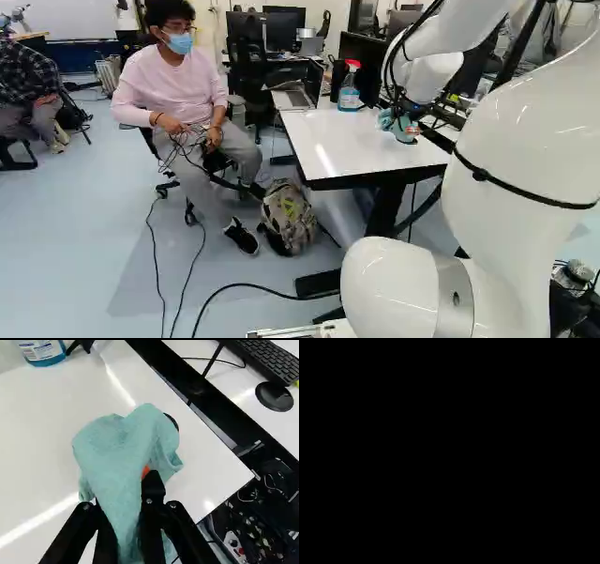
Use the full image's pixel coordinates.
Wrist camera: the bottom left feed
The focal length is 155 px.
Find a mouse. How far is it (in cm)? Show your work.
Position in the image: (274, 396)
Edges: (256, 387), (292, 406)
Span in the image = √((292 - 256)² + (406 - 387)²) = 41 px
Physical span ≈ 9.0 cm
Distance = focal length × physical span / span in the image = 155 × 9.0 / 41 = 34.0 cm
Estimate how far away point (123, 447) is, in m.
0.15
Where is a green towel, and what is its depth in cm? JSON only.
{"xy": [127, 443], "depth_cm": 15.2}
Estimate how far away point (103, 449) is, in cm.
14.3
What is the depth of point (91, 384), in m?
0.40
